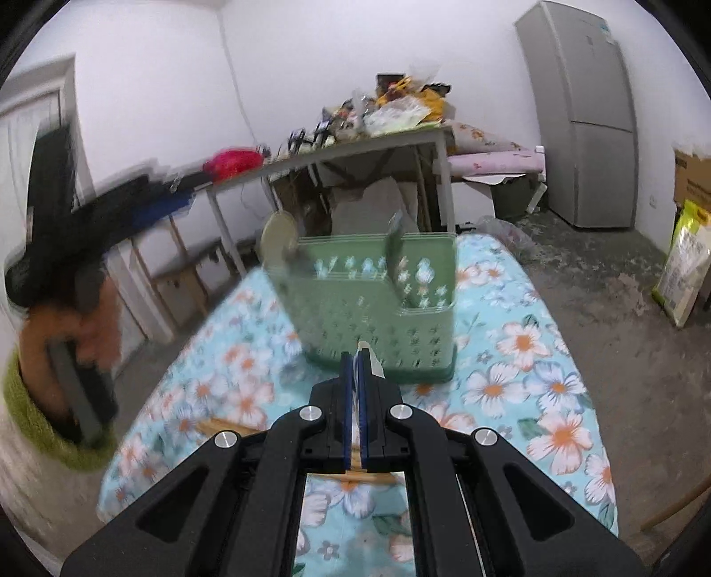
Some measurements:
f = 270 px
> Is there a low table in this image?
yes
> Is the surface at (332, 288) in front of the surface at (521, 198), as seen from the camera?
yes
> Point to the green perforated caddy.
(377, 314)
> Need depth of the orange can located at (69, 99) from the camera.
I don't see the orange can anywhere in the frame.
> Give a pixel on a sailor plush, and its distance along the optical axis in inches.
I can't see the sailor plush here.
